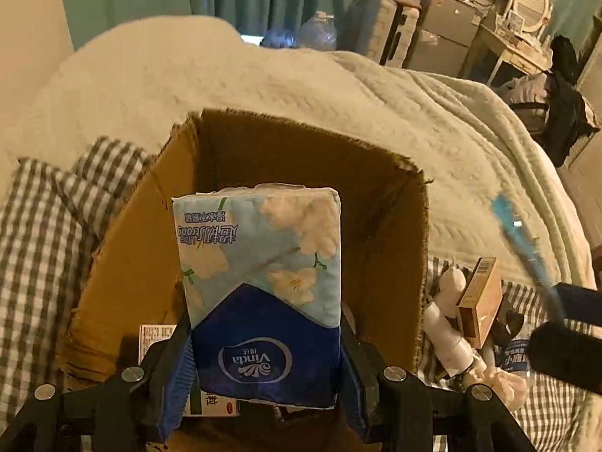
Which direction, right or left, gets the cardboard box seen at (481, 300) over to the tissue pack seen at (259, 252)?
[A] right
[B] left
[B] left
The tissue pack is where the cardboard box seen at (481, 300) needs to go. Does it have to move closer to the camera or farther from the camera?
[A] closer
[B] farther
[A] closer
Can you confirm whether the tissue pack is wider than 1 inch?
[A] No
[B] Yes
[B] Yes
